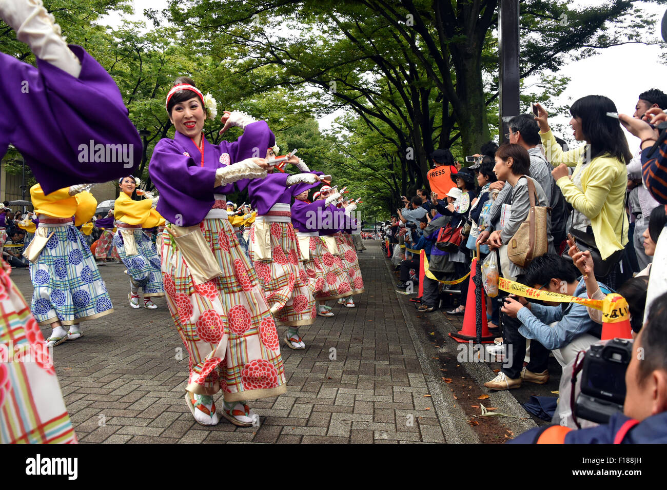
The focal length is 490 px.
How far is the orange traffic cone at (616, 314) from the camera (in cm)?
258.6
